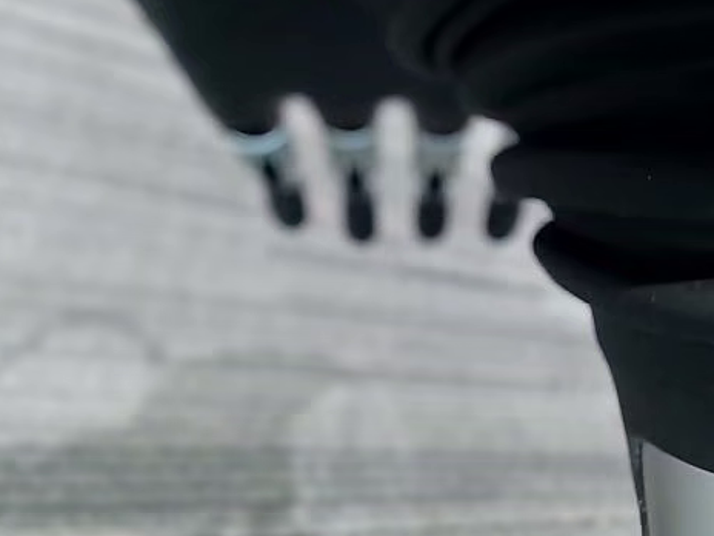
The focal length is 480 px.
lens-to-point (380, 413) distance	27.7 cm
which farther point (326, 527) vs point (491, 97)	point (326, 527)
nearer item, point (153, 153) vs point (346, 219)	point (346, 219)
depth at point (503, 333)	33.7 cm
measured depth of point (146, 125)	36.9 cm
3D dist point (491, 97) to point (346, 219)	10.6 cm
